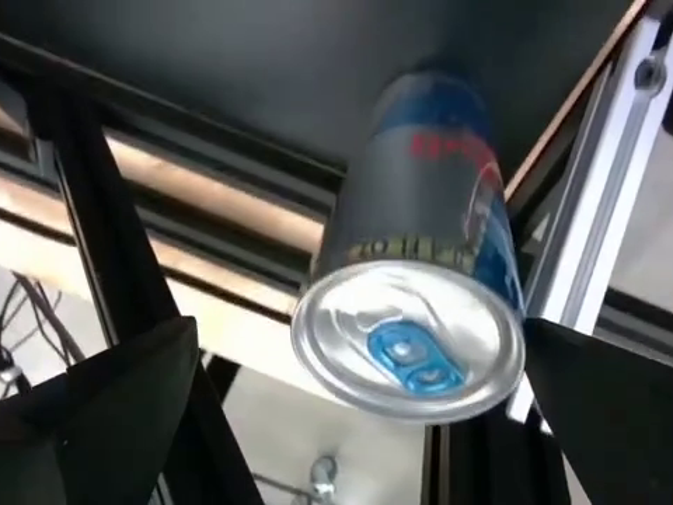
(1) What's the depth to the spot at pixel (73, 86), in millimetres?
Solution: Roughly 205 millimetres.
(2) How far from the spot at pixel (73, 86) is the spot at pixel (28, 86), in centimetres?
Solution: Roughly 1.8 centimetres.
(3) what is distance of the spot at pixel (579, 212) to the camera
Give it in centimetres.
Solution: Roughly 16.6 centimetres.
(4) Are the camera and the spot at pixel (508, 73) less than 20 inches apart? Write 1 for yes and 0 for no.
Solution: 1
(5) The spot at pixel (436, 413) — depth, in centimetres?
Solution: Roughly 11.2 centimetres.
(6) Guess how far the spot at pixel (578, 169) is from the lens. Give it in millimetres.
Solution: Roughly 174 millimetres.
